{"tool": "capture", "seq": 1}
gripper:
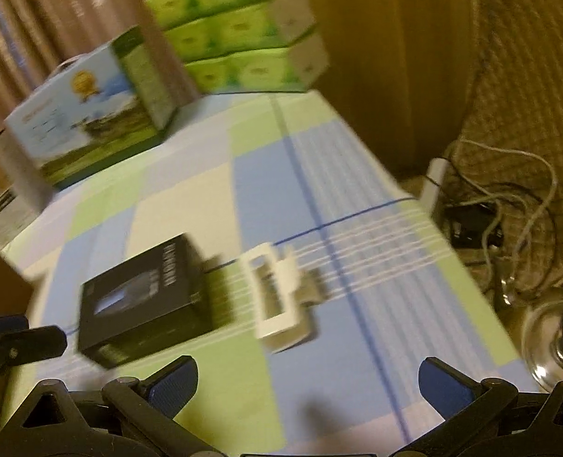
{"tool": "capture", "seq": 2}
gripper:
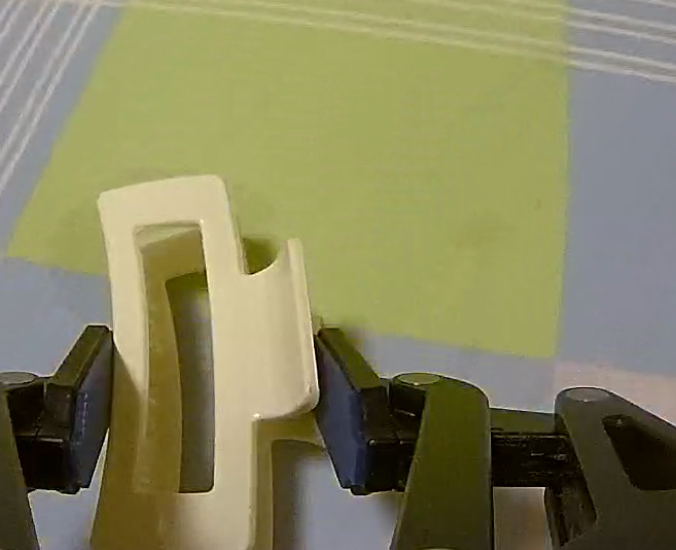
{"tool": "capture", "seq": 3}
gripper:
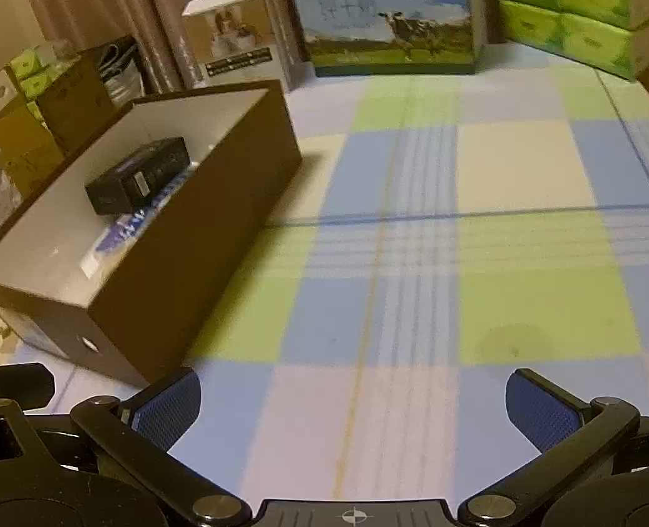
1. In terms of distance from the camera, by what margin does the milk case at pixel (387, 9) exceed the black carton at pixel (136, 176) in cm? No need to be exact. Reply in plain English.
Compared with the black carton at pixel (136, 176), the milk case at pixel (387, 9) is farther from the lens by 9 centimetres.
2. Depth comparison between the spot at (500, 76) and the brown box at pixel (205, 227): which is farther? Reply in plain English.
Looking at the spot at (500, 76) and the brown box at pixel (205, 227), the one further back is the spot at (500, 76).
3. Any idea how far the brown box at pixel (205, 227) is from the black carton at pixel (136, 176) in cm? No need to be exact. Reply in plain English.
The brown box at pixel (205, 227) and the black carton at pixel (136, 176) are 18 centimetres apart.
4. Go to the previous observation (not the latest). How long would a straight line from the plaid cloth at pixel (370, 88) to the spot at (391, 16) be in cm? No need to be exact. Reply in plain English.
Going straight from the plaid cloth at pixel (370, 88) to the spot at (391, 16) covers 3 centimetres.
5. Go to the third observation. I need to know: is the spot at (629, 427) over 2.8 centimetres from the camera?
Yes.
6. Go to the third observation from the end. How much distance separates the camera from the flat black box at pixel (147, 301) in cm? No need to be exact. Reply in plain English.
The depth of the flat black box at pixel (147, 301) is 26 centimetres.
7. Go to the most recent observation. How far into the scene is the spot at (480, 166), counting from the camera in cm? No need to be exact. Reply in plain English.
The spot at (480, 166) has a depth from the camera of 49 centimetres.
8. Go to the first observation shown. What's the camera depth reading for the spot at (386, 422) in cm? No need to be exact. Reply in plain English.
The spot at (386, 422) appears at a camera distance of 18 centimetres.
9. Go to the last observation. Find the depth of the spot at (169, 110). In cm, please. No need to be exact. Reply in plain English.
Seen from the camera, the spot at (169, 110) lies at a depth of 58 centimetres.
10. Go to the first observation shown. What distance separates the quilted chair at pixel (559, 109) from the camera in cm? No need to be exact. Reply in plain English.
The quilted chair at pixel (559, 109) is at a depth of 42 centimetres.
